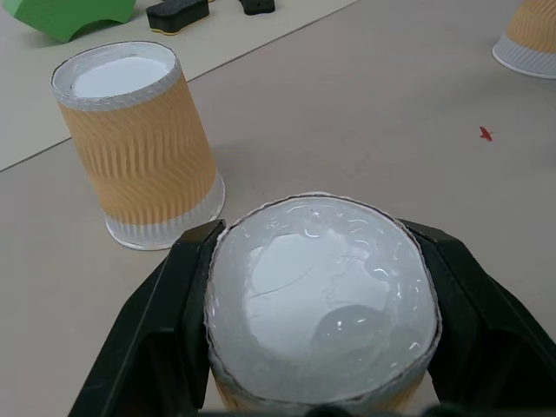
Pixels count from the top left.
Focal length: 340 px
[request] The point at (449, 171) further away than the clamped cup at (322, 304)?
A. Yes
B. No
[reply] A.
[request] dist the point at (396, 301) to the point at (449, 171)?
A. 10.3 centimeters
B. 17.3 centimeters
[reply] B.
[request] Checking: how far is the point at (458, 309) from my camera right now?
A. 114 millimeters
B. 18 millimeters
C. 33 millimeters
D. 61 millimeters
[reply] D.
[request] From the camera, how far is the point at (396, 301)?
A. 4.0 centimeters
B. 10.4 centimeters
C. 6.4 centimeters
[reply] C.
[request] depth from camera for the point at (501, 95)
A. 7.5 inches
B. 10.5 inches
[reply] B.
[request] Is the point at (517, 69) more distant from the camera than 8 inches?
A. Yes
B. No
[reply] A.
